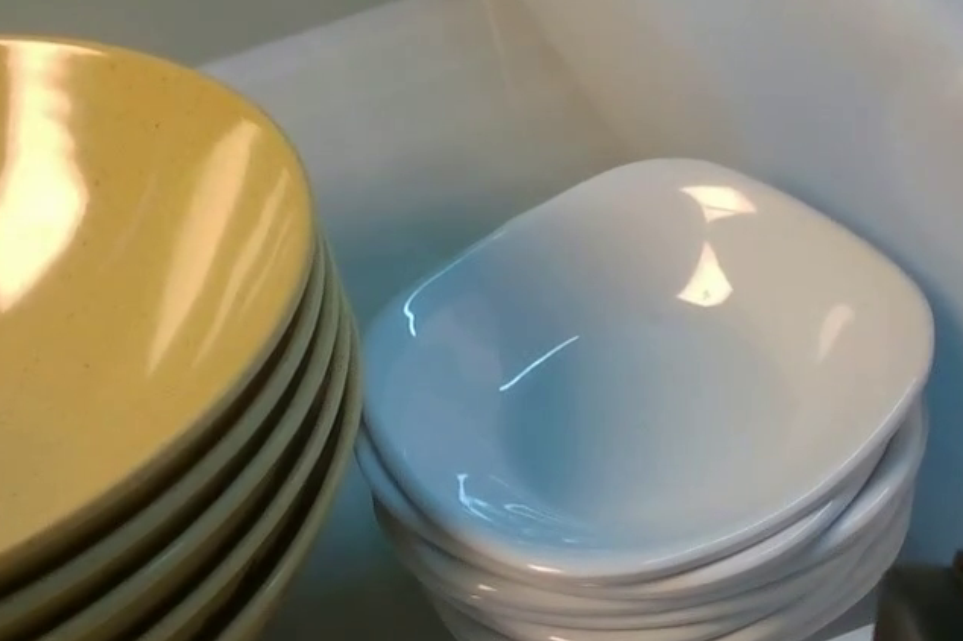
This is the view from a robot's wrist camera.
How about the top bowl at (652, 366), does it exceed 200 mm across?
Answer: No.
